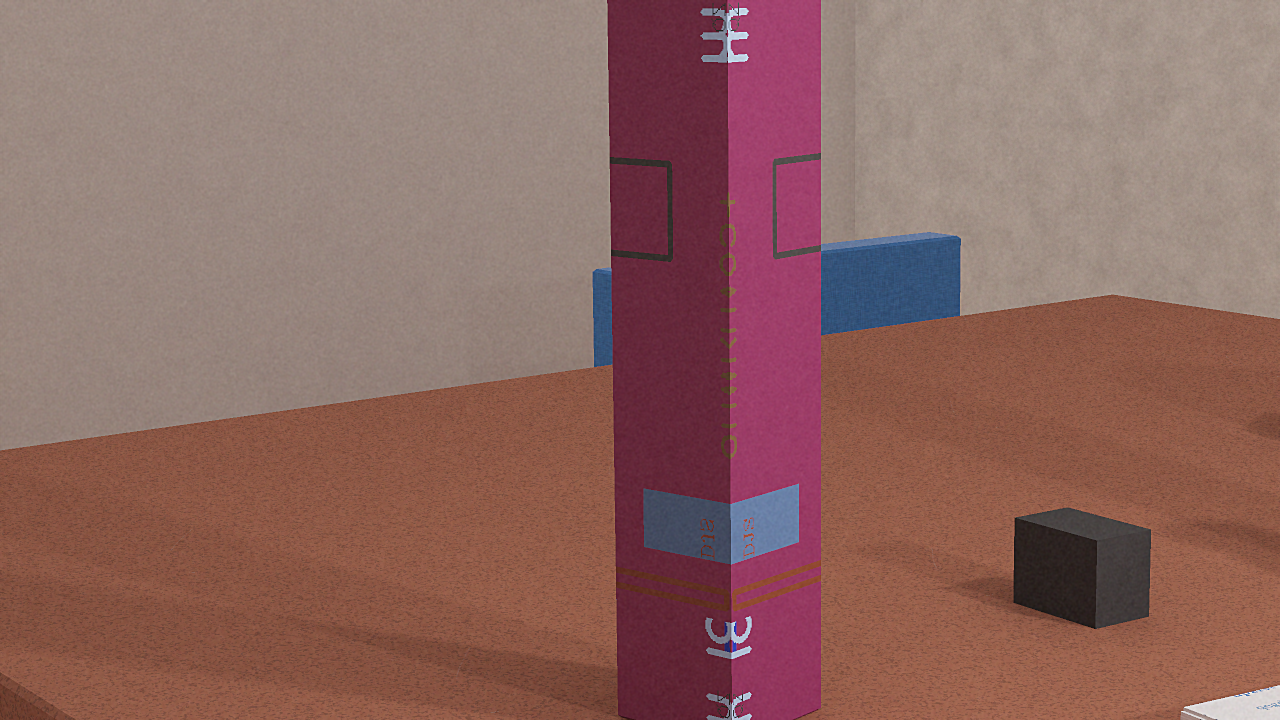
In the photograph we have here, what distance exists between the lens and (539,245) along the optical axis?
14.133 feet

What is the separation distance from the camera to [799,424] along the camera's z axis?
648 millimetres

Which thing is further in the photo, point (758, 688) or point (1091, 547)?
point (1091, 547)

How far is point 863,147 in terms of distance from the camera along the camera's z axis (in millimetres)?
4748

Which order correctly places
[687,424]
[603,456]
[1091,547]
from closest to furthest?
[687,424] < [1091,547] < [603,456]

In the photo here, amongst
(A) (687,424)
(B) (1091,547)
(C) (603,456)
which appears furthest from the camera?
(C) (603,456)

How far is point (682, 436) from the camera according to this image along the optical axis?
0.636 metres

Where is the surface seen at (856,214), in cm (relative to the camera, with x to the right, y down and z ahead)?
(43.7, -29.4, 478.7)

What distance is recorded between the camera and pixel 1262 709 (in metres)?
0.633

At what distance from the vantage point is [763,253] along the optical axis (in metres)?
0.628

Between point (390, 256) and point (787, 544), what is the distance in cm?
350.1

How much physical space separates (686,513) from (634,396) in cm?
3.5

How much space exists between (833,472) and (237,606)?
0.932 feet

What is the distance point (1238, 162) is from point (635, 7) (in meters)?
3.567

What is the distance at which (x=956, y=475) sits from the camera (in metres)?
0.961

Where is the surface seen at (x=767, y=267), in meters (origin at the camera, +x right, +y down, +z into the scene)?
(0.034, -0.025, 0.630)

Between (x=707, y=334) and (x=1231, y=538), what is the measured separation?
0.310 metres

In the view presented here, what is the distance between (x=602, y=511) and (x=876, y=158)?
3.873m

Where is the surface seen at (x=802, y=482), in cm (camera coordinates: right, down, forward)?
(4.5, 3.4, 65.2)

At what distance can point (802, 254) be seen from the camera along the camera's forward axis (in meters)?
0.641

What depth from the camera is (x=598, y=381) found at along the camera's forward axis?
3.864 ft

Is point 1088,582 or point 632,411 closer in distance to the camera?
point 632,411

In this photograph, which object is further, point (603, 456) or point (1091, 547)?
point (603, 456)
